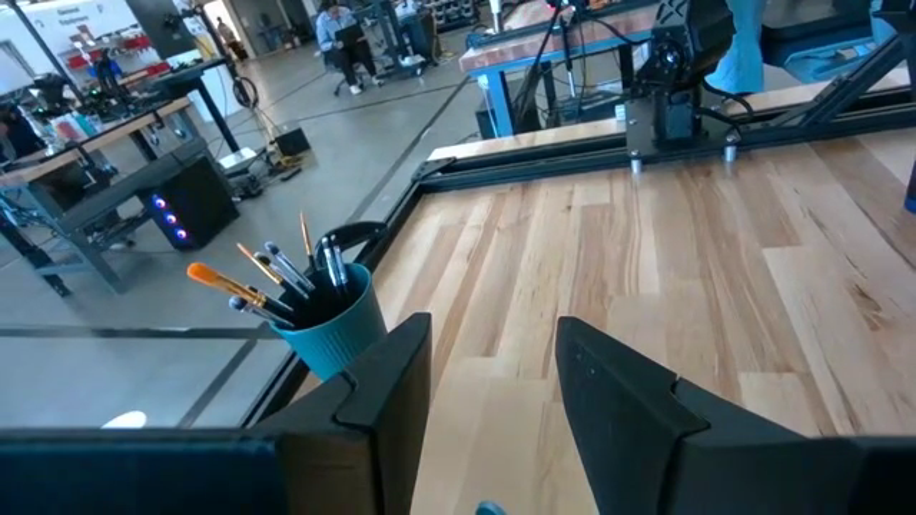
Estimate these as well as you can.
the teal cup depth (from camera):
0.332 metres
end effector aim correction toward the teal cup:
left by 0.104 metres, then down by 0.113 metres
